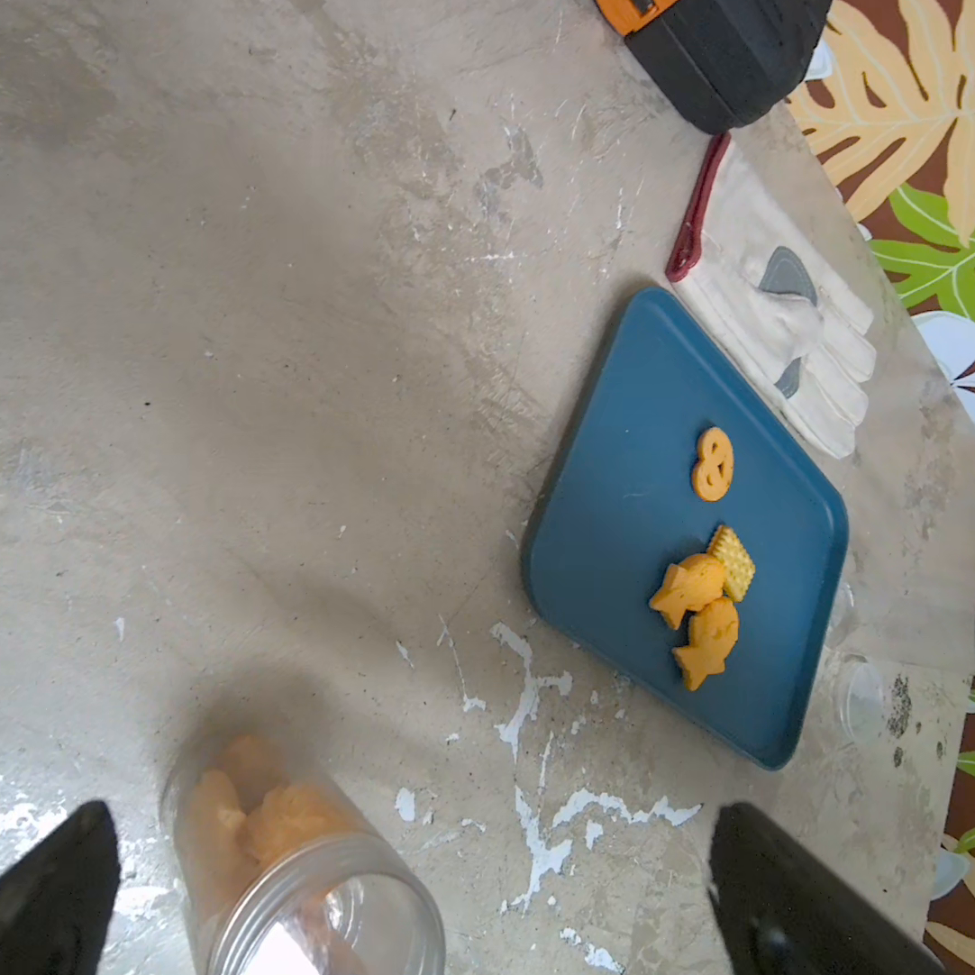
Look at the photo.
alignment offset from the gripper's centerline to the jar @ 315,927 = 0.026 m to the left and 0.074 m down
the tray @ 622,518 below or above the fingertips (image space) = above
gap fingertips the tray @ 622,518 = 0.322 m
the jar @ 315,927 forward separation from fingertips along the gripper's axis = 0.030 m
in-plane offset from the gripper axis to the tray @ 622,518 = 0.132 m to the right and 0.097 m down
